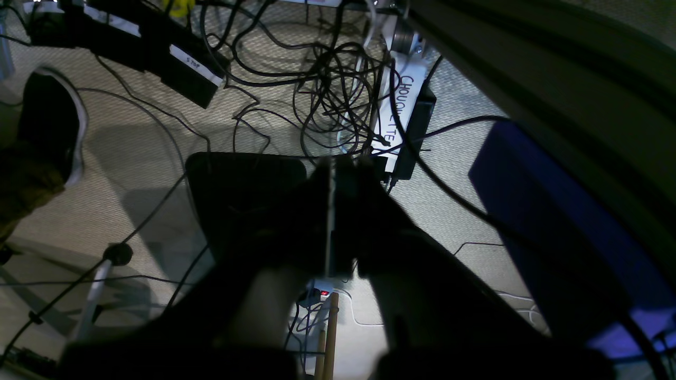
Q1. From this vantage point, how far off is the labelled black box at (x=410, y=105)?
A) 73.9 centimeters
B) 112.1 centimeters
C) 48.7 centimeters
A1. C)

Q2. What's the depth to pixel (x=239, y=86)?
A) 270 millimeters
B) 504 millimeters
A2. B)

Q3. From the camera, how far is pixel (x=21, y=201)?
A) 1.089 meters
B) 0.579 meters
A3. B)

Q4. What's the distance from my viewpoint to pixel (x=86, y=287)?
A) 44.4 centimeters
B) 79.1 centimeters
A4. B)

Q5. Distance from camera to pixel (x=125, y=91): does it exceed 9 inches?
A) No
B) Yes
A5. B)

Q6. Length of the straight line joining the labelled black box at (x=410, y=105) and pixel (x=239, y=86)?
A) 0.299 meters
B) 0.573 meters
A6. A)

